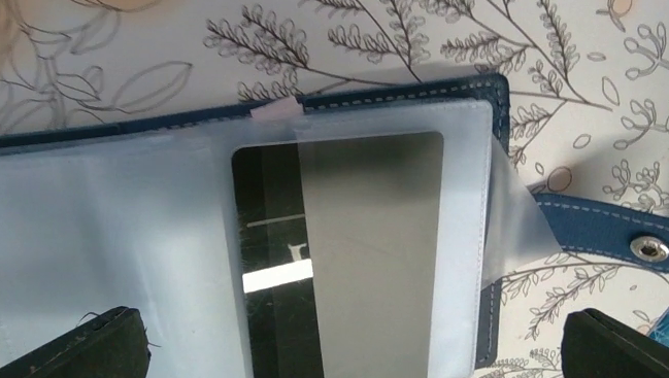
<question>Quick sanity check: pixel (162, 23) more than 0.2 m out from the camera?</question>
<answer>no</answer>
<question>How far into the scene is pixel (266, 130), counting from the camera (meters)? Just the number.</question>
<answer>0.108</answer>
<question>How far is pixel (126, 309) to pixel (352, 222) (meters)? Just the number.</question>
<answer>0.057</answer>
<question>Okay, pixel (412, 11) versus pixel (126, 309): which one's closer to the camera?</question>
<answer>pixel (126, 309)</answer>
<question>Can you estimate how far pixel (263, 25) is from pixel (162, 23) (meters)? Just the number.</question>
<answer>0.023</answer>
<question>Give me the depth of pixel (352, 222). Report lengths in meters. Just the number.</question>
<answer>0.121</answer>
